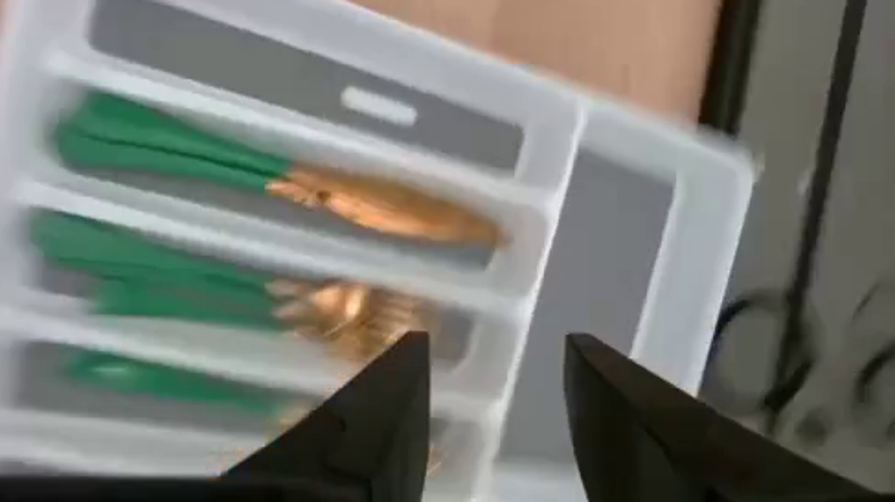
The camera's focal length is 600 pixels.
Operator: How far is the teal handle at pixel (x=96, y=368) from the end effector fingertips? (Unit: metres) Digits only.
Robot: 0.261
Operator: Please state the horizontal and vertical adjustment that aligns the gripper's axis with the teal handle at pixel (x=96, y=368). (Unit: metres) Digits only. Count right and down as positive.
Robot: (-0.182, 0.101)
